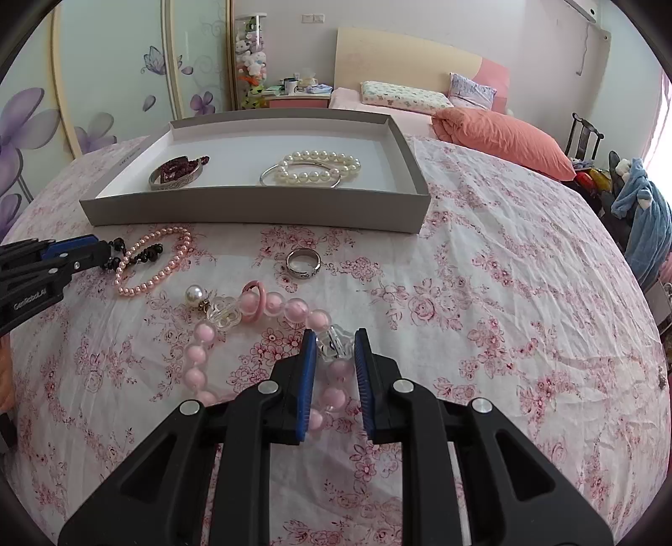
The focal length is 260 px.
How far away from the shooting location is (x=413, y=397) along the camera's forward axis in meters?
0.070

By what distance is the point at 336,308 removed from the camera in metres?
0.142

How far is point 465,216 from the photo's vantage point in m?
0.208

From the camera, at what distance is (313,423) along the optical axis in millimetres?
99

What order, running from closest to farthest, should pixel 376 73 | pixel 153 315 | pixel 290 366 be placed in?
pixel 290 366
pixel 153 315
pixel 376 73

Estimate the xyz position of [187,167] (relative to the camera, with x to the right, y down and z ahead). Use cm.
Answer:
(-15.2, -10.7, 21.8)

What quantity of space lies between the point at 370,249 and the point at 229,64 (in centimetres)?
230.2

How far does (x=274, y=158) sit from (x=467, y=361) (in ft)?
0.819

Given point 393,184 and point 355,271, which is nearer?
point 355,271

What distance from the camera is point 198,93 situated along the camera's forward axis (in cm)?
125.2

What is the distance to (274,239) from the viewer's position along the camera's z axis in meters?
0.173

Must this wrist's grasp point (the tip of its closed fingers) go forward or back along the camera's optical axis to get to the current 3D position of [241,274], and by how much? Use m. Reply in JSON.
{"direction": "forward", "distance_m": 0.024}

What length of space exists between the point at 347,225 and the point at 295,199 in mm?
41

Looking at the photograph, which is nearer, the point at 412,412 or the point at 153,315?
the point at 412,412

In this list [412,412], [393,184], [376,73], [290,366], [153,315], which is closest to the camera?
[412,412]

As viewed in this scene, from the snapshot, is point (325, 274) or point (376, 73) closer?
point (325, 274)

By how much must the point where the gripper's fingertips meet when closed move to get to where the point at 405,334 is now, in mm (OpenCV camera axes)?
(36, -3, 4)

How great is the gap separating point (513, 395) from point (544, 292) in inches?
3.90

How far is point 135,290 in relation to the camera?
134 millimetres

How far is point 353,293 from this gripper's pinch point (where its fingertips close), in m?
0.033

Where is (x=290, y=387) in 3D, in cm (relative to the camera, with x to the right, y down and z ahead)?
(-1.5, 3.8, 8.0)

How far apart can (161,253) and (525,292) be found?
0.272m

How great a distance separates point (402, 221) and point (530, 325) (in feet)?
0.389

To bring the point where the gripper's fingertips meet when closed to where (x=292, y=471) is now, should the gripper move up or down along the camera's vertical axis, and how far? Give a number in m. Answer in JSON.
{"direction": "down", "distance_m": 0.049}

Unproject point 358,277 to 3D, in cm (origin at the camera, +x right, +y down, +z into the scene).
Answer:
(1.3, 0.3, 15.7)

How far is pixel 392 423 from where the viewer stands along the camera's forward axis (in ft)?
0.213

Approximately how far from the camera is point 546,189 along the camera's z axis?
0.289 meters
